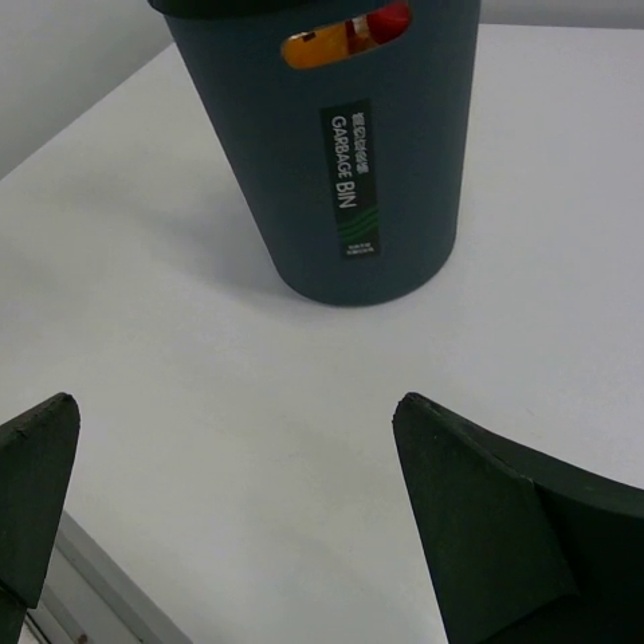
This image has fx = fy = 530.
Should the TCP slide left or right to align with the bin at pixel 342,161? right
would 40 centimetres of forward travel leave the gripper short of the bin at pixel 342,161 nope
